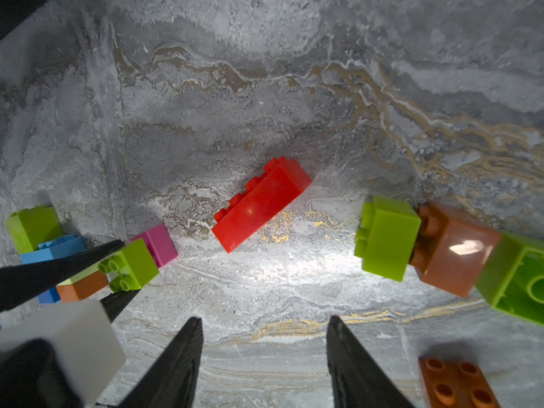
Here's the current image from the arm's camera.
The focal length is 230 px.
Operator: So if the studded lime brick located at (131, 261) were to go to where the pink brick located at (156, 236) is, what's that move in the camera's left/right, up/down and forward/back? Report lengths in cm. Positive means right and up and forward.
Robot: 1.0, 1.6, 2.0
Operator: is the orange brick located at (76, 291) on the left or right of the robot's hand in this shot?
Robot: left
Operator: Does a 7.3 cm forward stroke of the gripper carry the fingertips past the orange brick located at (76, 291)? (Y/N)
Robot: N
